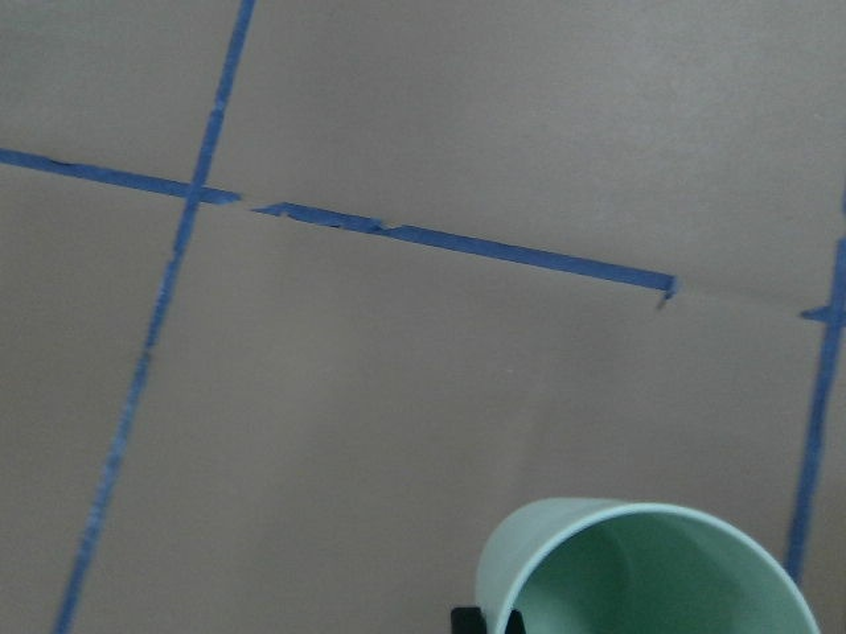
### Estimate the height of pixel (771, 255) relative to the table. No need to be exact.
It's 0.00 meters up.

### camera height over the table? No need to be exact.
It's 0.37 meters up.

